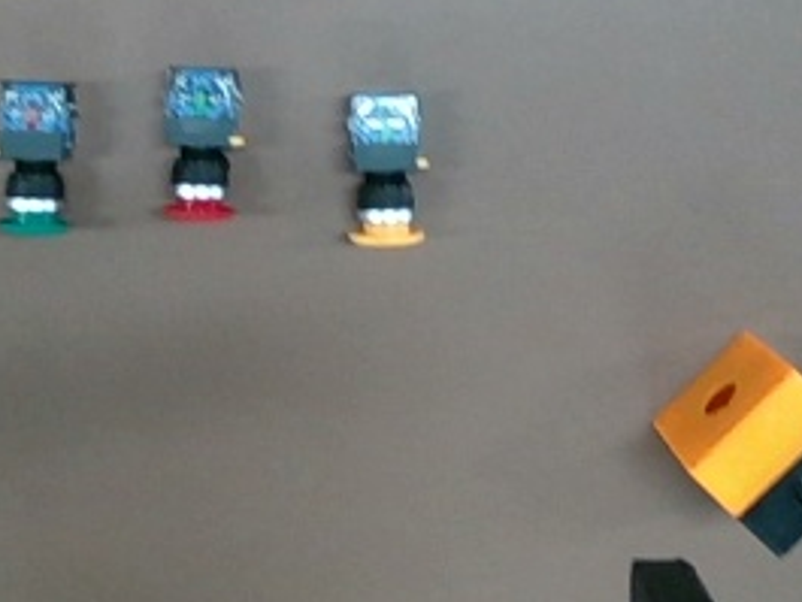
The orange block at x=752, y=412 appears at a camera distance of 56 cm.
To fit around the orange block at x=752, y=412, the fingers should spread 7 cm.
